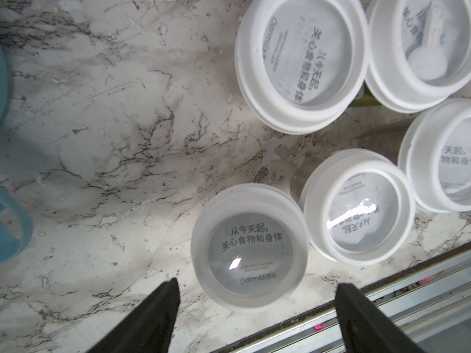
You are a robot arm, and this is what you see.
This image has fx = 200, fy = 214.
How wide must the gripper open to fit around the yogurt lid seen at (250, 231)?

My estimate is 5.9 centimeters.

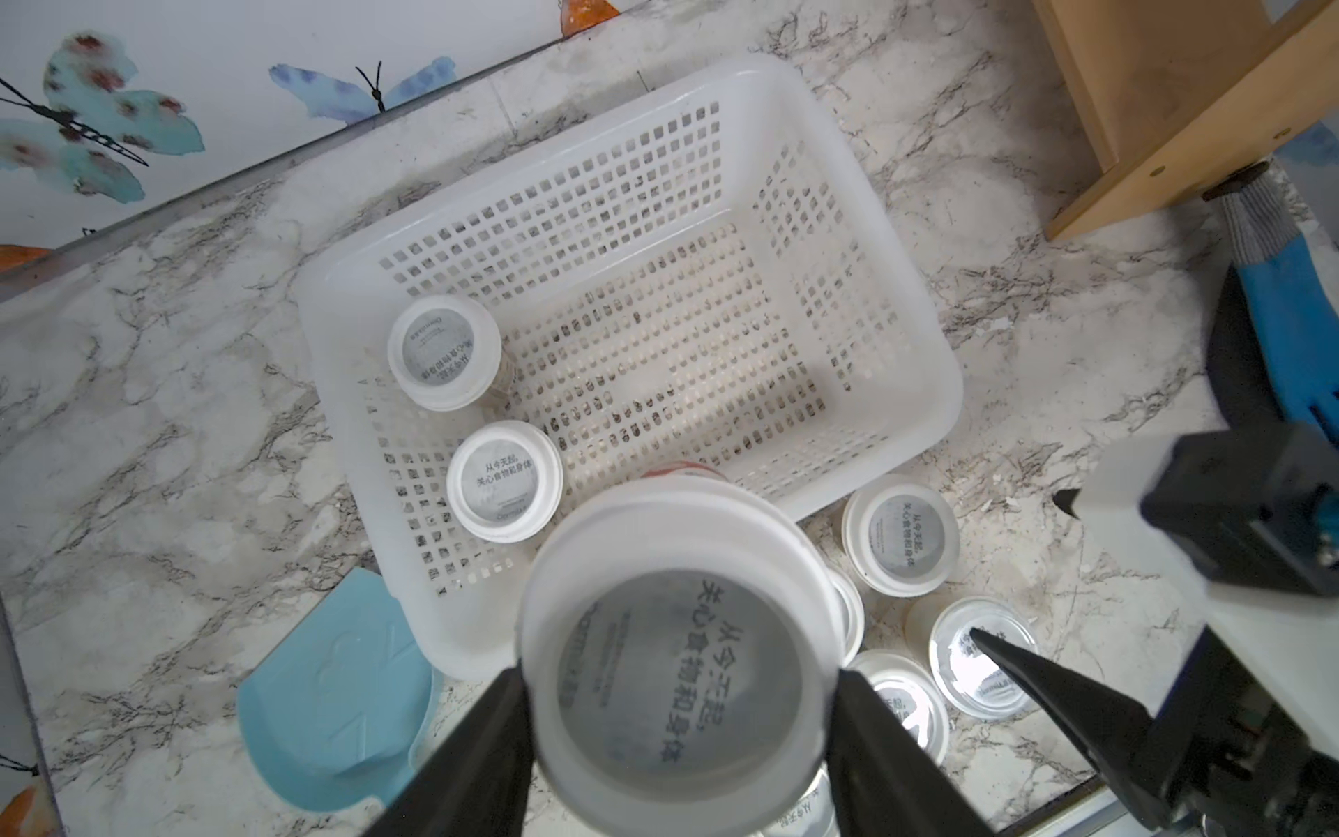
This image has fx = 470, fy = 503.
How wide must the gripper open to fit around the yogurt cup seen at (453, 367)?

My estimate is 7.2 centimeters.

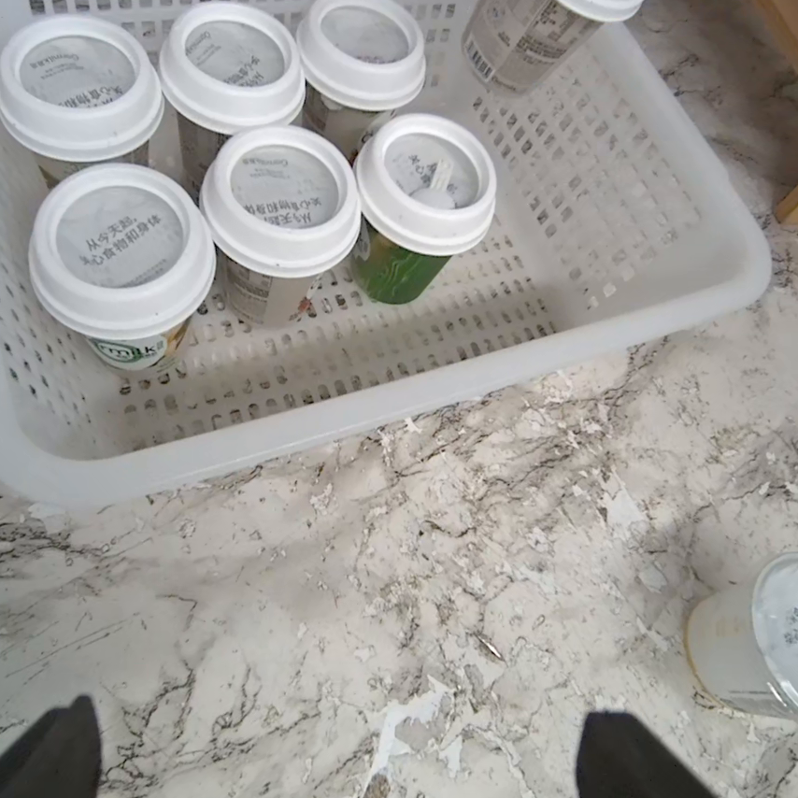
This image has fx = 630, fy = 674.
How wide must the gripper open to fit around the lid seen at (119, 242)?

My estimate is 6.7 centimeters.

